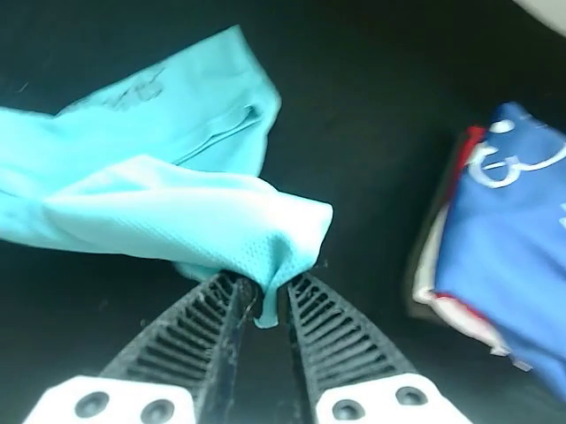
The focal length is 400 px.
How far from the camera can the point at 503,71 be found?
370mm

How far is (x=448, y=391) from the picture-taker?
32.8 cm

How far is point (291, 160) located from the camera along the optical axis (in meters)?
0.334

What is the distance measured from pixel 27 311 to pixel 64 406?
274 millimetres

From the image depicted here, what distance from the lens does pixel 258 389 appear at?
1.017 ft

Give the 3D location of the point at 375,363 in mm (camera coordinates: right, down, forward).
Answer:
(21, 34, 87)

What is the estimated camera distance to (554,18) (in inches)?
14.55

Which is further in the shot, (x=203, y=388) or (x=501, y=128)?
(x=501, y=128)

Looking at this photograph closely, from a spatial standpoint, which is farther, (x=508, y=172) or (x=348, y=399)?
(x=508, y=172)

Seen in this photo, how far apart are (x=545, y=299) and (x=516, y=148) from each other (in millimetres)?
107

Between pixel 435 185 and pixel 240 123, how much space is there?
17.5 centimetres

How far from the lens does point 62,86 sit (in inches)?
12.48

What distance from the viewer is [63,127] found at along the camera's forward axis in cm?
27.7

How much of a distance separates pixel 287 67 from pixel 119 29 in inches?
5.52

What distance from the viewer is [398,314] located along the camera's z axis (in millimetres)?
331

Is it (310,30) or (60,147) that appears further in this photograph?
(310,30)

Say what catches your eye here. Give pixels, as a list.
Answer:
- teal shirt [160, 203]

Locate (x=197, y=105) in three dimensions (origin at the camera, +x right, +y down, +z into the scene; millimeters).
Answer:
(-62, -76, 307)
